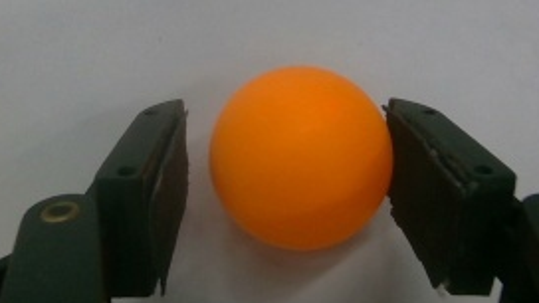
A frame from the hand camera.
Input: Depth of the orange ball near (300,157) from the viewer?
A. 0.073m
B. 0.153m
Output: A
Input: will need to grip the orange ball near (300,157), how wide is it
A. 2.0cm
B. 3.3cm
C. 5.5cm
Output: B
